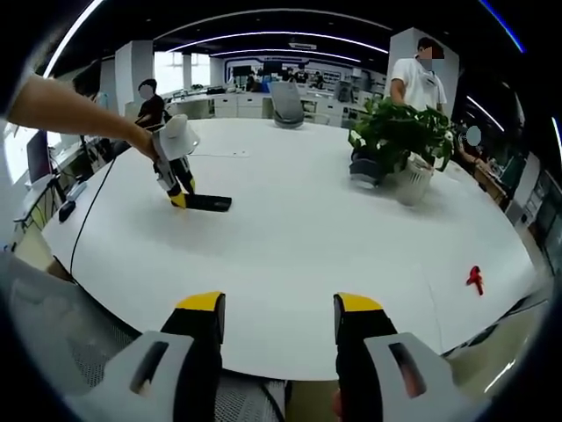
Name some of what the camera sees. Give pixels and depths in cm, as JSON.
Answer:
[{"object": "remote", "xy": [209, 204], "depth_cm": 38.7}, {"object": "table", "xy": [290, 246], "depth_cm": 32.6}, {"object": "potted plant", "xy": [400, 137], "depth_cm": 42.4}]

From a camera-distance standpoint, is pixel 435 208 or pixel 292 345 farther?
pixel 435 208

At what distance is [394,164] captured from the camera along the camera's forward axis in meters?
0.44

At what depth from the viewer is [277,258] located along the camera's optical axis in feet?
0.99

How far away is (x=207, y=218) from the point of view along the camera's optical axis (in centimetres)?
36.6

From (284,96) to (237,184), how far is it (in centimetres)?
136.9

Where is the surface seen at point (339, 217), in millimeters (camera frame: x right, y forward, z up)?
(130, 392, -15)

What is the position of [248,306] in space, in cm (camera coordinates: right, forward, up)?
(-4.4, 23.6, -13.5)

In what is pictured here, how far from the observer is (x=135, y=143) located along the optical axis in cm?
26.3

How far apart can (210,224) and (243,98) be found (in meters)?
2.56

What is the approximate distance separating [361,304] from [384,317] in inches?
0.72

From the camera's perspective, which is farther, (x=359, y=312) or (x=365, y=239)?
(x=365, y=239)

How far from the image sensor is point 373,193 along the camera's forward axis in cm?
47.5

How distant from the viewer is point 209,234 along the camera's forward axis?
1.096 ft

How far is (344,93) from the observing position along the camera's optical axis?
2.50 meters

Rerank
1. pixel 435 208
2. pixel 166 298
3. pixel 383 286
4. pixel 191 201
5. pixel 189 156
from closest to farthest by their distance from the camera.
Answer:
1. pixel 166 298
2. pixel 383 286
3. pixel 191 201
4. pixel 435 208
5. pixel 189 156

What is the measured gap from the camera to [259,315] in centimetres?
22.6

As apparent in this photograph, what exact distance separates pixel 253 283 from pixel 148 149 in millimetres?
313
